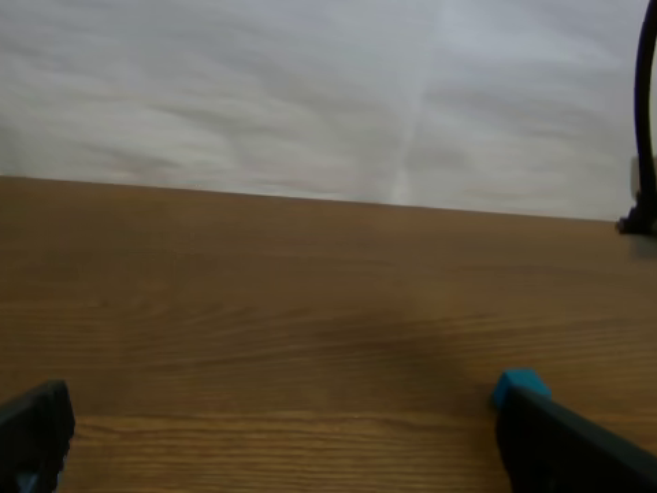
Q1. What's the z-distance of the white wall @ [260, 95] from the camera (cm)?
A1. ~57.4 cm.

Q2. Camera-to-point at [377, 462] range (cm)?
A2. ~29.3 cm.

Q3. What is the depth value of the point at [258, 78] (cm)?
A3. ~56.2 cm.

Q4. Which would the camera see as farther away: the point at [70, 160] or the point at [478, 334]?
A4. The point at [70, 160].

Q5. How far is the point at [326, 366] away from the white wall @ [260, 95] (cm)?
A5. ~37.4 cm.

